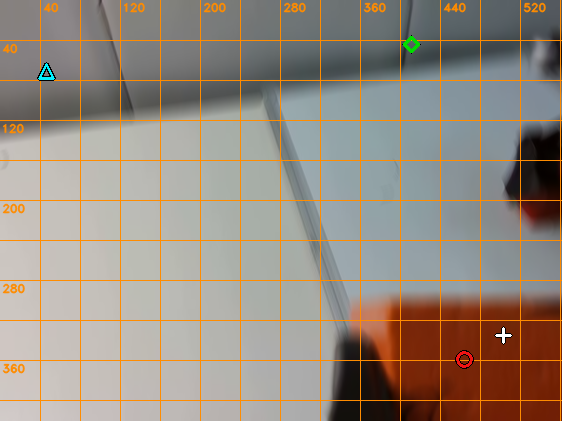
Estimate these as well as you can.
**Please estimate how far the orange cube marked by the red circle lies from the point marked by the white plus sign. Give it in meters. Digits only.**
0.009

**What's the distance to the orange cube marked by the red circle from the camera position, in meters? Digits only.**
0.104

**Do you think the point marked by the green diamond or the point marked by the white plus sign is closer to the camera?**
point marked by the white plus sign

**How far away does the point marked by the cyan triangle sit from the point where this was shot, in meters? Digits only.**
0.708

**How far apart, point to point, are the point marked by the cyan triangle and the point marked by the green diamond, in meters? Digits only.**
0.497

